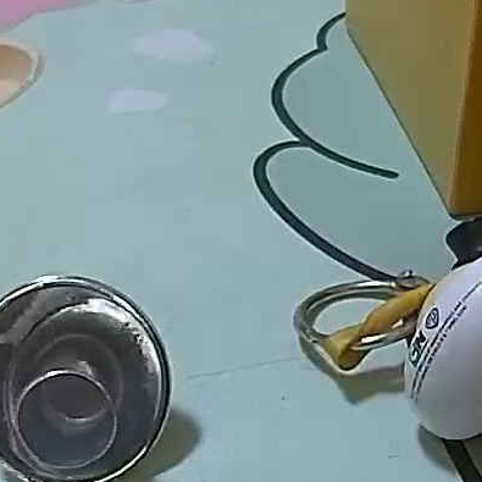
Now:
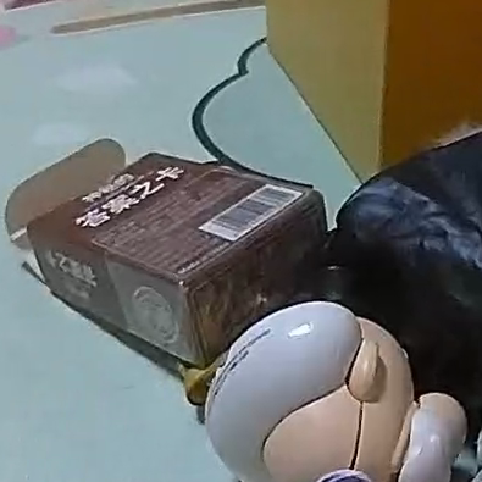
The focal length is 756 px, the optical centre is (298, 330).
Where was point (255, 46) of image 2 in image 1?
[334, 22]
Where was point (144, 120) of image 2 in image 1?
[220, 91]
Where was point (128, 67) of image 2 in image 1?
[204, 41]
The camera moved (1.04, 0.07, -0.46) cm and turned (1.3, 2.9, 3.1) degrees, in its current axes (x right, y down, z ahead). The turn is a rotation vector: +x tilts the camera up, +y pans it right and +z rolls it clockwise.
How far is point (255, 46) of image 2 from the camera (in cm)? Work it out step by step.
In image 1: (334, 22)
Lens distortion: too large to triangulate
Depth: about 28.6 cm
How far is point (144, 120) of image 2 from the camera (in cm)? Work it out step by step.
In image 1: (220, 91)
Lens distortion: too large to triangulate
Depth: about 24.2 cm
